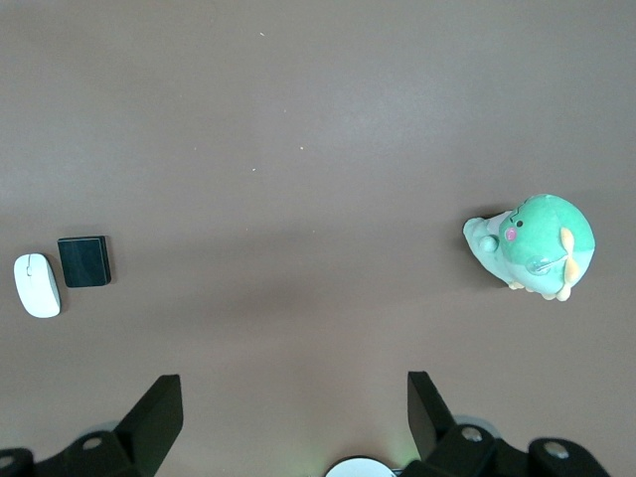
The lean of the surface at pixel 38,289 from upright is 81 degrees.
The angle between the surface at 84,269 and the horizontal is 1 degree.
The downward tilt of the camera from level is 79 degrees.
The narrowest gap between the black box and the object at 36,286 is 1.7 cm.
